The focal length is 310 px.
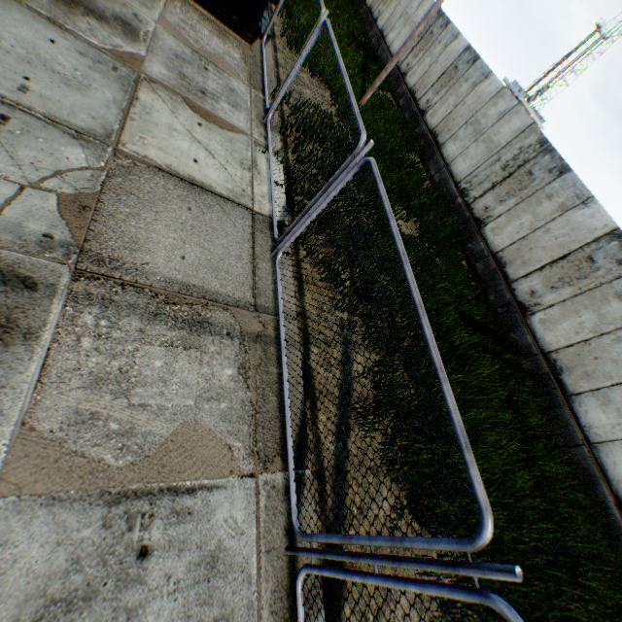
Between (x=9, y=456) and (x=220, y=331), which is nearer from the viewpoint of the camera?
(x=9, y=456)

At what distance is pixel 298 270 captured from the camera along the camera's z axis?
216 inches

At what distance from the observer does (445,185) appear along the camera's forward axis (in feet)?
42.5

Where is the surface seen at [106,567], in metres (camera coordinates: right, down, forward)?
(-1.51, 1.89, 2.29)

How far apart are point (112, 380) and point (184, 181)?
120 inches

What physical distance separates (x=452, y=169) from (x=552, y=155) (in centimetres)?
363

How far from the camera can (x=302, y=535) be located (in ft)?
9.62

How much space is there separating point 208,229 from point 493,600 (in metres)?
4.55

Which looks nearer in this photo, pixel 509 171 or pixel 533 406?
pixel 533 406

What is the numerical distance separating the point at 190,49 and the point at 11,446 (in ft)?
24.9

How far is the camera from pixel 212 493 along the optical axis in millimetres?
2930

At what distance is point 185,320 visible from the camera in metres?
3.57

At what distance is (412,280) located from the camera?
2.58 m

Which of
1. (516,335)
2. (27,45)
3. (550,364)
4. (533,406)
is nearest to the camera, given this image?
(27,45)

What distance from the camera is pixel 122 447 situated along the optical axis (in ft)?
8.80

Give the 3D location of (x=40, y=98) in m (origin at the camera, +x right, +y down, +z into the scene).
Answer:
(-3.27, -2.57, 3.76)

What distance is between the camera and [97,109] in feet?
13.8

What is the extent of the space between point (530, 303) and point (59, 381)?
11.2m

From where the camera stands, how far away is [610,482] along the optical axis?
7.29m

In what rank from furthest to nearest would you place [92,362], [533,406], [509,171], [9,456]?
[509,171], [533,406], [92,362], [9,456]

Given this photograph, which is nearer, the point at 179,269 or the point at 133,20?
the point at 179,269

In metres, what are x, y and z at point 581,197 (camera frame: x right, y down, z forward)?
(7.86, -3.29, 9.03)

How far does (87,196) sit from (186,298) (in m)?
1.58
